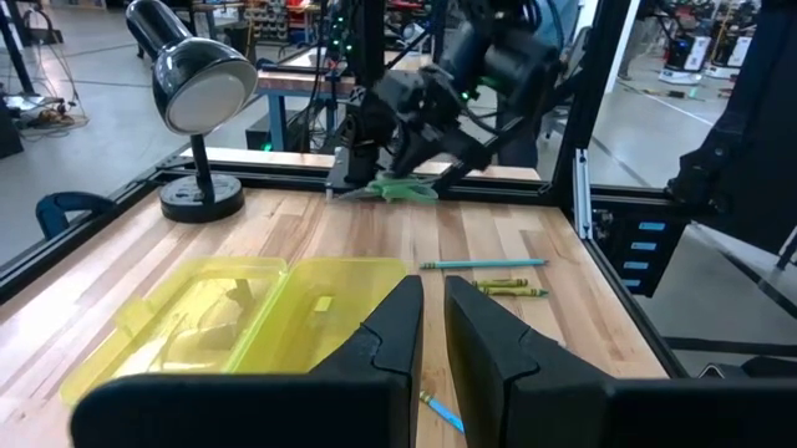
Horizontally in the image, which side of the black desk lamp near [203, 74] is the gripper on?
right

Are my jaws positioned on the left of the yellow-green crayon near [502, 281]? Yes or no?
yes

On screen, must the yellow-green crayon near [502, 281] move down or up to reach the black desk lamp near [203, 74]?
up

